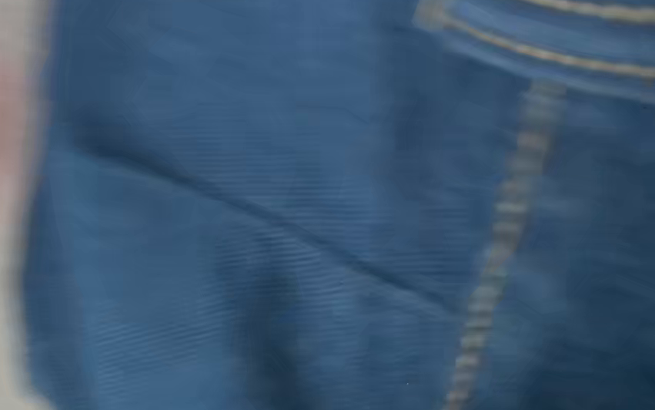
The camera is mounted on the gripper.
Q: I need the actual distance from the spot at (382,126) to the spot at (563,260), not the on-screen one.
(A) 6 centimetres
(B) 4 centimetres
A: B
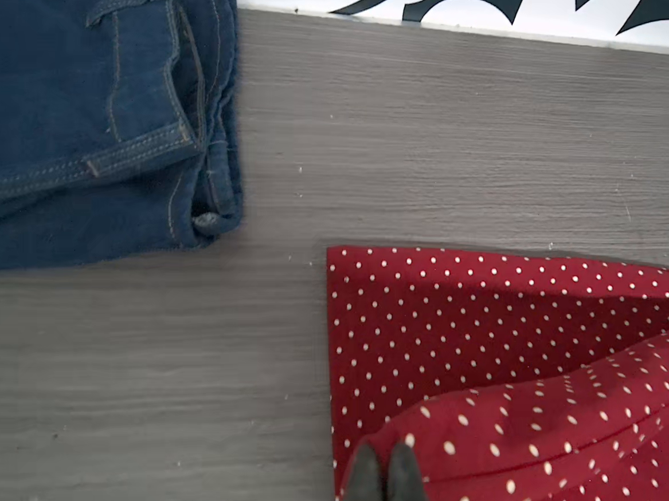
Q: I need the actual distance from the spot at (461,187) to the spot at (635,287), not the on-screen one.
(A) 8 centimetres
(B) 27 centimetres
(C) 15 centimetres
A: C
